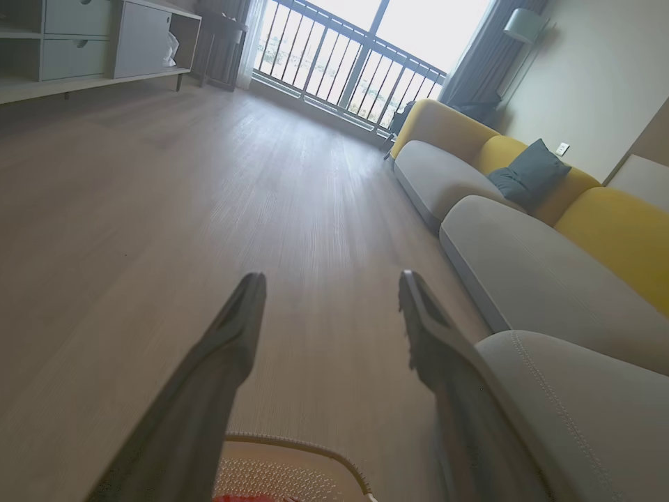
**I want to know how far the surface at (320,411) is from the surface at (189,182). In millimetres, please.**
954 mm

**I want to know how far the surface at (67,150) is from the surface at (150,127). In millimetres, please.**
482 mm

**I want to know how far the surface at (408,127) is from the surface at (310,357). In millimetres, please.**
2270 mm

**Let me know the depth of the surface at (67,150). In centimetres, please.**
110.4 cm

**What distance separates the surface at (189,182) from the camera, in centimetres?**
126.8 cm

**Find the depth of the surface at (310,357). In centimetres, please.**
82.2 cm

